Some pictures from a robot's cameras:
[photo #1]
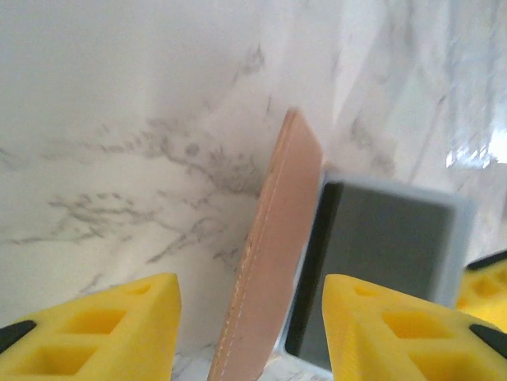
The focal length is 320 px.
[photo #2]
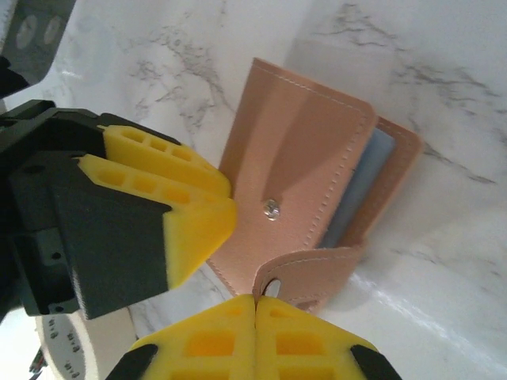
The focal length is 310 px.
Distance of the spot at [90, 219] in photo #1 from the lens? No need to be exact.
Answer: approximately 9 cm
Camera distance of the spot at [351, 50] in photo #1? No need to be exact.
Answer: approximately 17 cm
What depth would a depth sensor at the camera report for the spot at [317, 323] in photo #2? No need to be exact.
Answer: approximately 7 cm
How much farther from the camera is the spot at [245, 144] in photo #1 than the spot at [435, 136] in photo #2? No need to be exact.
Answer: 2 cm
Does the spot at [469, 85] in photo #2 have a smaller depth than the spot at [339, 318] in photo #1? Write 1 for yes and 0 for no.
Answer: 0
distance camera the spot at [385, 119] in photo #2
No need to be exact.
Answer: approximately 11 cm
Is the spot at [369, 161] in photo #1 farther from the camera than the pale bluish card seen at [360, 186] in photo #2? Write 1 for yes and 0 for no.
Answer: 1
